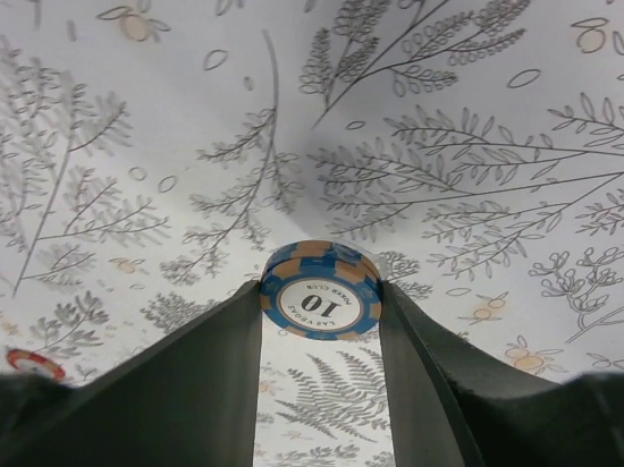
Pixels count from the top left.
**Question:** the depth at the surface at (93, 20)?
**Answer:** 0.129 metres

**Question:** What is the depth value of the surface at (277, 226)?
**Answer:** 0.171 metres

**Question:** Give me the range from the camera to the surface at (563, 271).
**Answer:** 0.158 metres

**Question:** What distance separates the surface at (192, 101) from the camera?
**Answer:** 0.140 metres

**Question:** Say the depth of the surface at (395, 204).
**Answer:** 0.153 metres

**Question:** Please report the distance between the lens and the surface at (363, 158).
**Answer:** 0.142 metres

